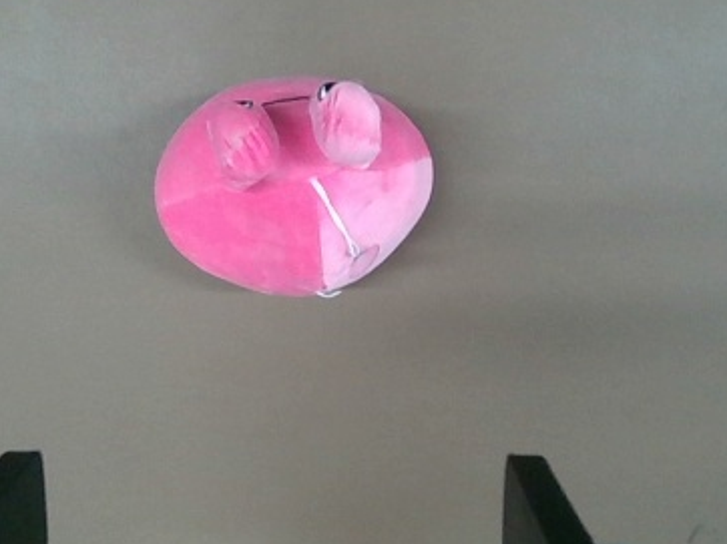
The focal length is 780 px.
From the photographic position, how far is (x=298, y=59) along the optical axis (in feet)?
1.941

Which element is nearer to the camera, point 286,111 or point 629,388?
point 286,111

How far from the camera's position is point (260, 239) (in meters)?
0.492

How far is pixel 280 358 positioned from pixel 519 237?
0.703 feet

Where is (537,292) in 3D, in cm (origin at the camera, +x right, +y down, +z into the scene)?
(13.9, 1.5, 63.9)

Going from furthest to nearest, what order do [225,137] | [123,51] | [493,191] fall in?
[493,191]
[123,51]
[225,137]

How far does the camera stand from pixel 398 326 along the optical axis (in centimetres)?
63.3

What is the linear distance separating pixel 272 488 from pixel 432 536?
0.139 m

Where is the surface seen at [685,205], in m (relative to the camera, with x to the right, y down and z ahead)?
(0.260, -0.055, 0.639)

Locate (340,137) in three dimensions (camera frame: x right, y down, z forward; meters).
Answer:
(-0.013, -0.075, 0.430)

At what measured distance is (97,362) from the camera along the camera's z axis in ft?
2.019

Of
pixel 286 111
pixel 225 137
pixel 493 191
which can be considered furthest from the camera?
pixel 493 191

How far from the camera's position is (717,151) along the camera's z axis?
63.4cm

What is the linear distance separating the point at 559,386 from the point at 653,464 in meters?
0.106

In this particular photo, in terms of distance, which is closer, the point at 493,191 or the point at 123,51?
the point at 123,51

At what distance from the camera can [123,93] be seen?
1.913 feet

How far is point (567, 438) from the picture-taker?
66.1 cm

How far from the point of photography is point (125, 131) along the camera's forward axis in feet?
1.930

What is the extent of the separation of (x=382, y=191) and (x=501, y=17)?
20.8 centimetres

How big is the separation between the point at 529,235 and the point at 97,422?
37.7 centimetres

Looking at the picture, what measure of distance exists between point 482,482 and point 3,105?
0.487 meters

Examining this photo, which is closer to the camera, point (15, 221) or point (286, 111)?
point (286, 111)

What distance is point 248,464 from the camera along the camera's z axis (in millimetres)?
640
